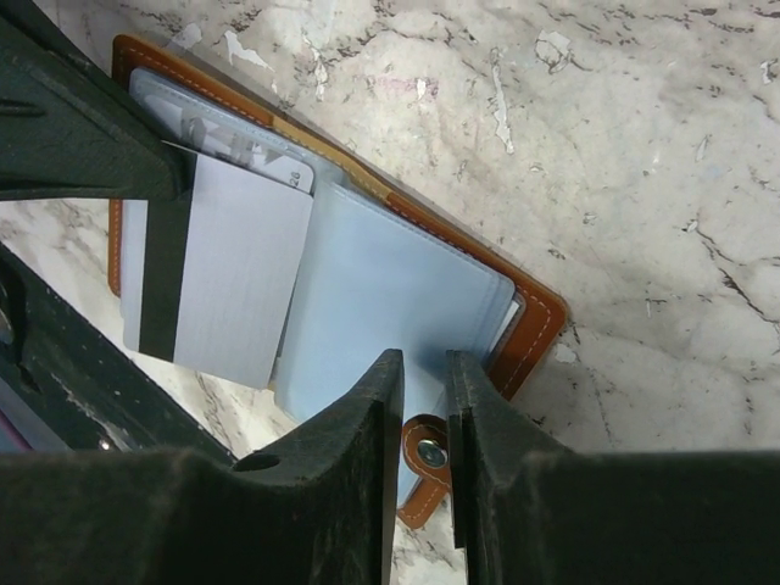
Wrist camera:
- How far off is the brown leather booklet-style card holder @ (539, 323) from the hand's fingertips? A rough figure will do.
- Approximately 3 centimeters.
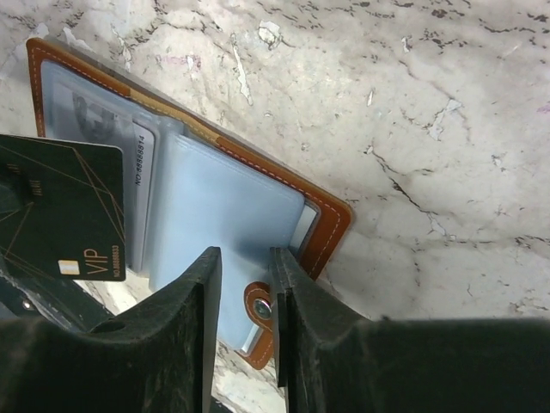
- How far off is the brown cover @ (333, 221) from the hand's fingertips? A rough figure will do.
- Approximately 4 centimeters.
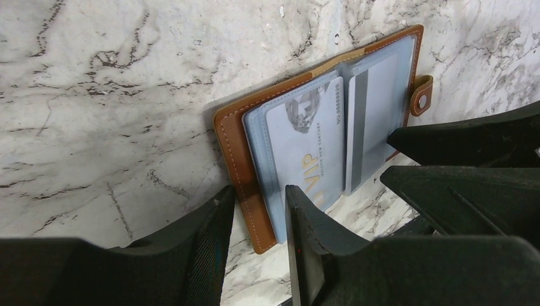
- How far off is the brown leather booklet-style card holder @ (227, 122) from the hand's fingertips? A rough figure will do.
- Approximately 4 centimeters.
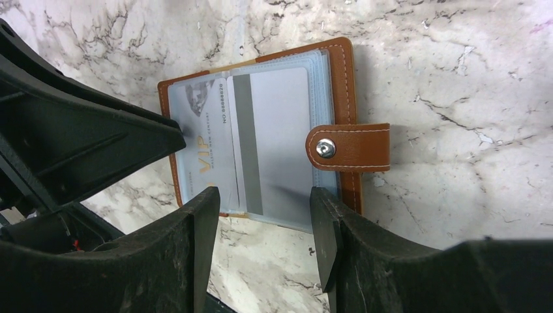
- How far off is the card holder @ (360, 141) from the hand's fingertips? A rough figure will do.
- Approximately 5 centimeters.
